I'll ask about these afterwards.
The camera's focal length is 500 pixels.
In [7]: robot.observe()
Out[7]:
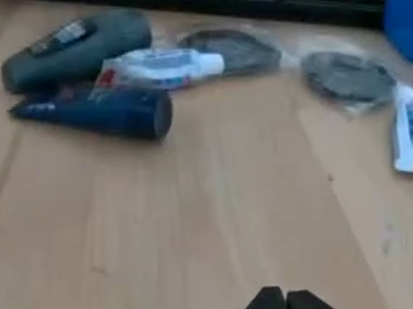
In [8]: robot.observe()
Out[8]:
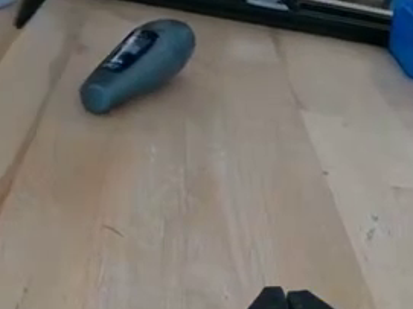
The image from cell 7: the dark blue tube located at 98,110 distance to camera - 30.7 cm
